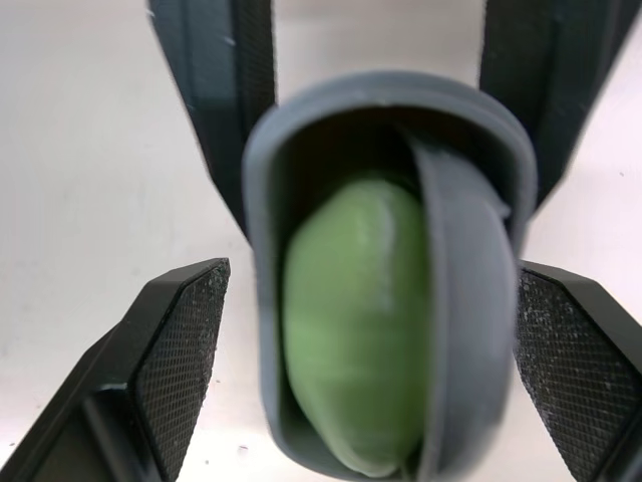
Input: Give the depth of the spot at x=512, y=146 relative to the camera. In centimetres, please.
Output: 6
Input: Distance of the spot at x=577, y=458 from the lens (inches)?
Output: 3
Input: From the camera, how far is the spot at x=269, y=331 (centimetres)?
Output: 7
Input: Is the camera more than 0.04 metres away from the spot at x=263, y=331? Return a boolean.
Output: true
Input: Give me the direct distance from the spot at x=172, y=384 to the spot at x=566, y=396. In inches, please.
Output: 3
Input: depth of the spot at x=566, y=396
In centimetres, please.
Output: 7
